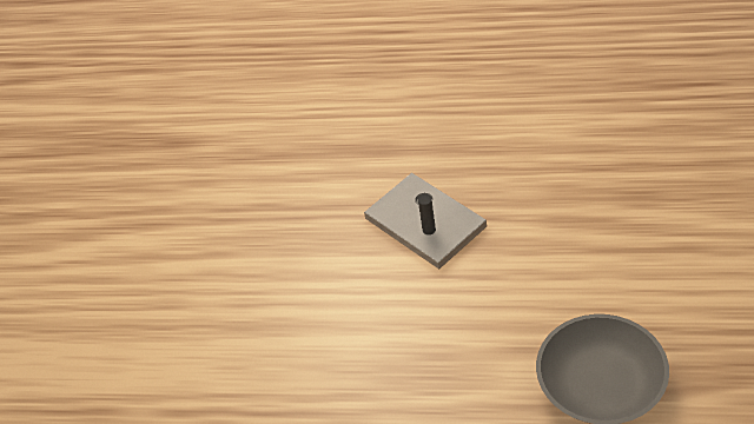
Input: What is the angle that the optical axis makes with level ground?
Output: 48 deg
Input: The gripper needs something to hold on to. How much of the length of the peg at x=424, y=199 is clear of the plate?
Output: 0.03 meters
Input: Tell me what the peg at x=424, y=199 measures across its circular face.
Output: 0.01 meters
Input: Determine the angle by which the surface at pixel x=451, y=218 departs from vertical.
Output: 90 deg
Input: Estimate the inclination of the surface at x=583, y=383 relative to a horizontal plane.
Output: 0 deg
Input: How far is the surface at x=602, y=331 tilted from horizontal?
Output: 46 deg
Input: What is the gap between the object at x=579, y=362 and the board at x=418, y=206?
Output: 0.11 meters
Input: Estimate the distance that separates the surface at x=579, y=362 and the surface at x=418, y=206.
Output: 0.18 meters
